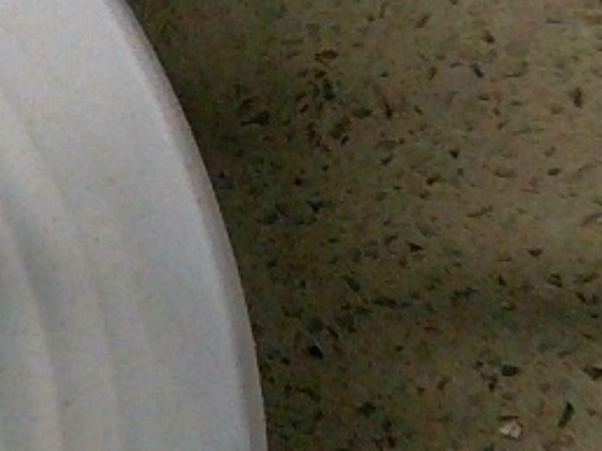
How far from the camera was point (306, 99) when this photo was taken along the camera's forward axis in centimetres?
13.3

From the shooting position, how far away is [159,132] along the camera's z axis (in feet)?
0.347

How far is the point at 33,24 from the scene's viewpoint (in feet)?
0.374

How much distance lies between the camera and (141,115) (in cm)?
10.7

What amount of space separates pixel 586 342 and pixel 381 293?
2.8 centimetres

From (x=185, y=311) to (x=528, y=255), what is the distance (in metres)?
0.050

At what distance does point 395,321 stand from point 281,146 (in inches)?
1.14

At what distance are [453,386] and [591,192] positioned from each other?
3.2 cm

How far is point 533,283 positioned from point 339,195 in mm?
29

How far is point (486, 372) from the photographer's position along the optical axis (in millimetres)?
132

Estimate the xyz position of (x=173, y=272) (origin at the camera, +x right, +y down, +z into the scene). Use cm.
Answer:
(-1.5, 0.6, 11.0)

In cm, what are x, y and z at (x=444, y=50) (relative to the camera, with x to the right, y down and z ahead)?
(1.9, -2.4, 13.5)

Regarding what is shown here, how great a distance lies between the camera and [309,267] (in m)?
0.131

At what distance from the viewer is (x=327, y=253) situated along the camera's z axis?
132 millimetres

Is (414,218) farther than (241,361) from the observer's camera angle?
Yes

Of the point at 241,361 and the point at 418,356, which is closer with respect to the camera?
the point at 241,361

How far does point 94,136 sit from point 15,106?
1.4 centimetres

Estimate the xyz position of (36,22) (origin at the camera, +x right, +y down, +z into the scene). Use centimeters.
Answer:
(-3.3, -2.5, 11.4)

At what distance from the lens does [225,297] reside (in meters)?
0.103

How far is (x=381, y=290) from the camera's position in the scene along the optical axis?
0.432 feet
